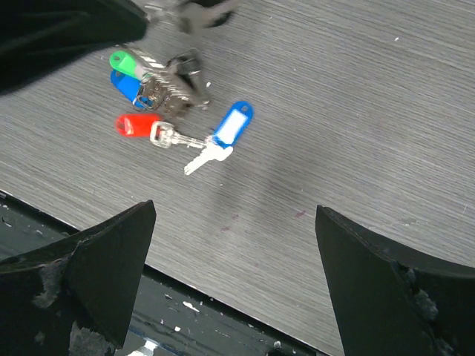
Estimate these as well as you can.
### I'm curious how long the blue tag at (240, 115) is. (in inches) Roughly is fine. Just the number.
2

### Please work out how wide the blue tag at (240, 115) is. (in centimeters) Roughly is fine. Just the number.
2

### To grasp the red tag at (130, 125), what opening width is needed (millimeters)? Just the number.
21

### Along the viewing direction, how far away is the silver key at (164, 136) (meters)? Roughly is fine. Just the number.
0.28

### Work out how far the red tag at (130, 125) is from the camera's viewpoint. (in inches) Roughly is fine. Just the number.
10

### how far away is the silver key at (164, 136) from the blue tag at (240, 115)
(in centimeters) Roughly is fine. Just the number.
8

